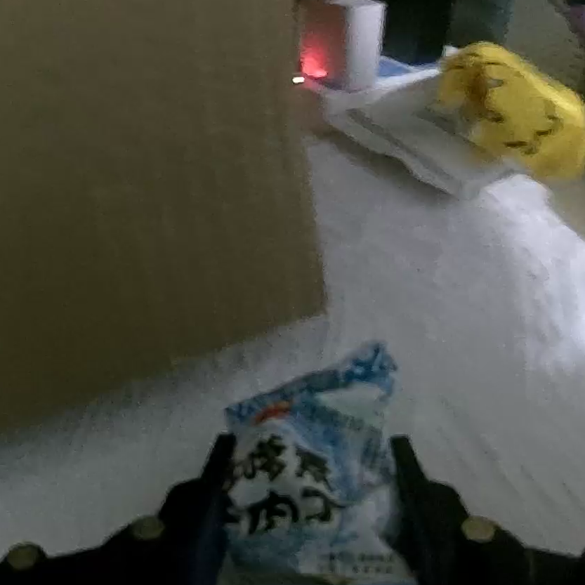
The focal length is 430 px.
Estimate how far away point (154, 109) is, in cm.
8.2
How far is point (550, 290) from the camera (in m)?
0.171
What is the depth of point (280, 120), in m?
0.099
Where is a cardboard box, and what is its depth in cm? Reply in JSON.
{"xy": [48, 190], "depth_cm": 7.8}
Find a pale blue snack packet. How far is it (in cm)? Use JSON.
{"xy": [313, 497], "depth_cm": 8.9}
